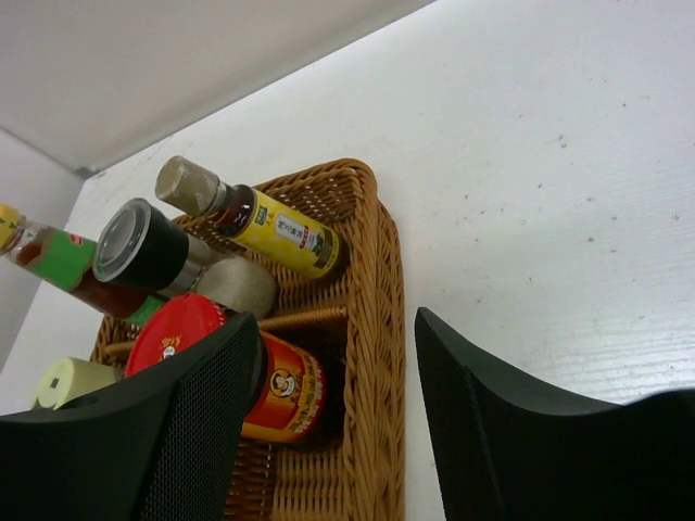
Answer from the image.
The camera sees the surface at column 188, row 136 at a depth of 63 centimetres.
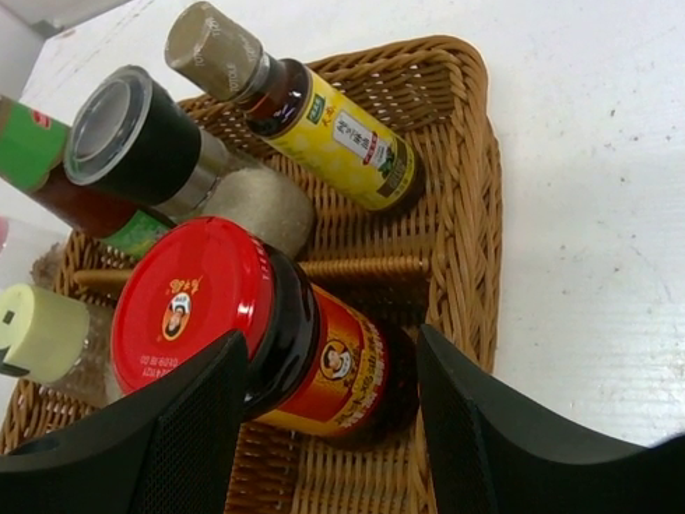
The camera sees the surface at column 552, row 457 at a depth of 6 centimetres.
